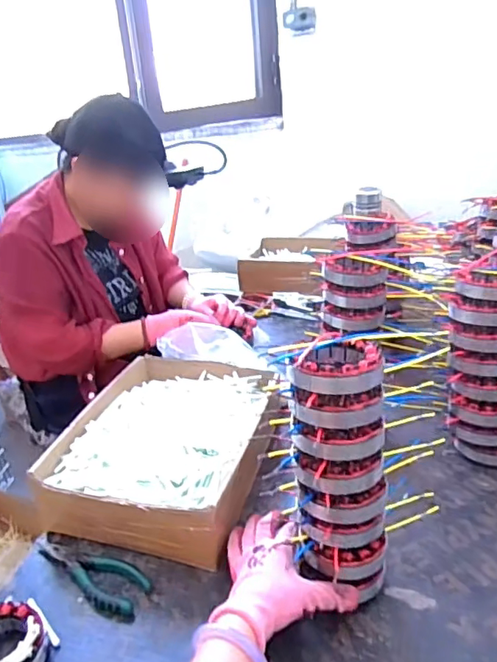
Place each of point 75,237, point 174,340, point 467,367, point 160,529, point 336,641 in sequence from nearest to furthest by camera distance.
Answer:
1. point 336,641
2. point 160,529
3. point 467,367
4. point 174,340
5. point 75,237

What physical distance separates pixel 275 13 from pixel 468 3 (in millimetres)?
616

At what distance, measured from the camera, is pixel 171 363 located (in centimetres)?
88.5

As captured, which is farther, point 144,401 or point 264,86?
point 264,86

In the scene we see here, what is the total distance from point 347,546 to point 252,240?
45.44 inches

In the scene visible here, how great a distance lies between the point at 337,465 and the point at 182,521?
188mm

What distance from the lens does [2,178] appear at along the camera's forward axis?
219.7cm

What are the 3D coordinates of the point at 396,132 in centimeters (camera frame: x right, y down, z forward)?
(48.1, -65.1, 177.3)

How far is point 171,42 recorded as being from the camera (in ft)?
5.29

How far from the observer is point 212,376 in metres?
0.85

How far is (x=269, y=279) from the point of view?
130.3 cm

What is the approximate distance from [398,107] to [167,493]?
1571mm

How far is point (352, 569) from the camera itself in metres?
0.55

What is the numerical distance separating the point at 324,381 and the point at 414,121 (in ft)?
4.97

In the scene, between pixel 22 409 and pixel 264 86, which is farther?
pixel 264 86

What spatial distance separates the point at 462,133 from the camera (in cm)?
167.2

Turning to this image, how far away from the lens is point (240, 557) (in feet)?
1.86

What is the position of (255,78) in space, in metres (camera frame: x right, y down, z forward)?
(0.021, -0.909, 1.895)

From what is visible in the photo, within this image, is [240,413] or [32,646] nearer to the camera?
[32,646]

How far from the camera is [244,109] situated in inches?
75.11

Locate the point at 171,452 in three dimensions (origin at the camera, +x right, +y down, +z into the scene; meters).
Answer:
(-0.095, 0.149, 0.649)

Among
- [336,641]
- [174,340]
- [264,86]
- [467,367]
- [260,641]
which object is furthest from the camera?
[264,86]

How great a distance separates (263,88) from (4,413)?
141.5 centimetres
